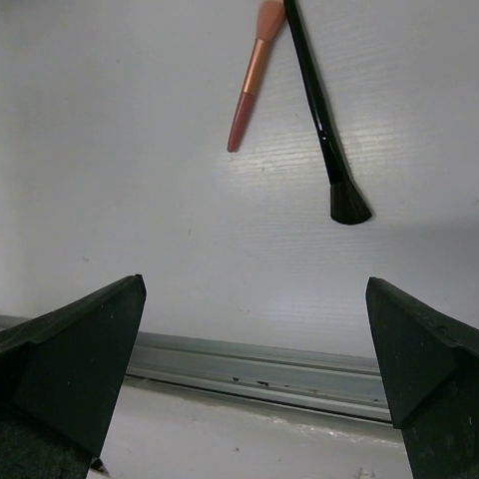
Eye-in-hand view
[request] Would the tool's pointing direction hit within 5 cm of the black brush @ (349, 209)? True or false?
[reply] False
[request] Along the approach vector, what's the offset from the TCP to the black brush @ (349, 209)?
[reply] 11.8 cm
